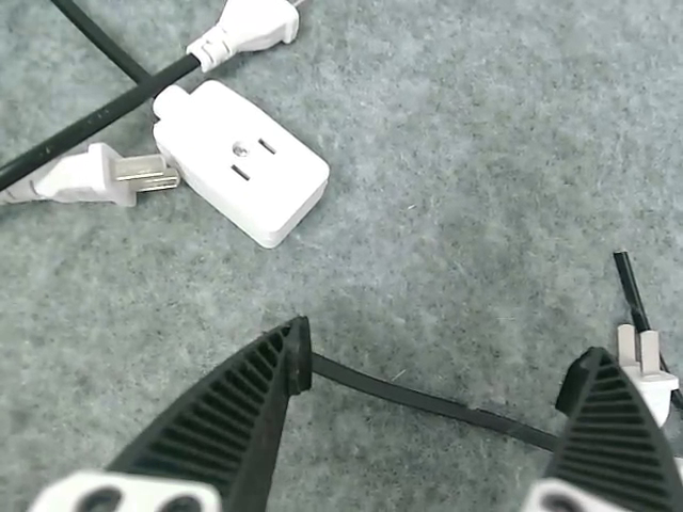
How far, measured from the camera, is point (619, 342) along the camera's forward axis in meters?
0.184

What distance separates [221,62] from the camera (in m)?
0.165

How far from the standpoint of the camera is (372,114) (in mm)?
183

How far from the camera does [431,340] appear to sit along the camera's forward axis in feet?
0.561

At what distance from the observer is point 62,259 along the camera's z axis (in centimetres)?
15.0

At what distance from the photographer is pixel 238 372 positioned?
4.04 inches

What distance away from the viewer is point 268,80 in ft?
0.579

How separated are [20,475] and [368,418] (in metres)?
0.103

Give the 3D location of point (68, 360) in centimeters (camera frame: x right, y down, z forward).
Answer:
(-8.5, 3.1, 14.5)

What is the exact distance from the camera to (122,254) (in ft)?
0.504

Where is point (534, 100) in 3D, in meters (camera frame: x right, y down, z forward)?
(0.076, -0.065, 0.202)

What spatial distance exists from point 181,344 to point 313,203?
0.062 m

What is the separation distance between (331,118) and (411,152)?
1.29 inches

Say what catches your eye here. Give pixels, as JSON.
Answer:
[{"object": "black cable", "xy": [426, 403]}]

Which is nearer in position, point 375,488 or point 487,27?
point 375,488

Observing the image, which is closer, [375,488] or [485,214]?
[375,488]

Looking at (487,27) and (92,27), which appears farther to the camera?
(487,27)

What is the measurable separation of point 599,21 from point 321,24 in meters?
0.129
